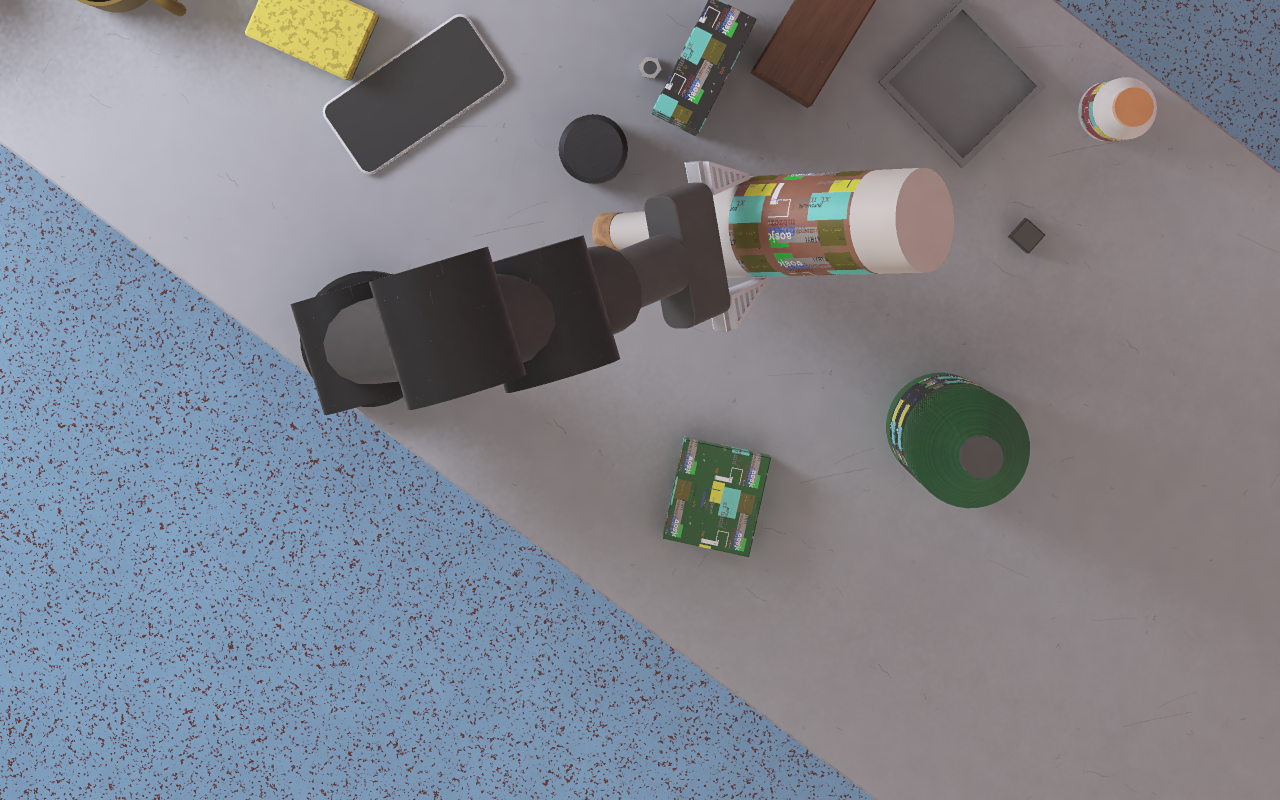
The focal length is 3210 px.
<question>What's the camera's distance to the block located at 1026,235? A rough figure will do. Don't use digits.</question>
<answer>two hundred fifty-eight centimetres</answer>
<question>What's nearer the camera in this picture, the box located at 716,496 or point 251,660?</question>
<answer>the box located at 716,496</answer>
<question>What's the depth to the phone located at 414,94? A rough figure will do. Don't use digits.</question>
<answer>two hundred fifty-eight centimetres</answer>
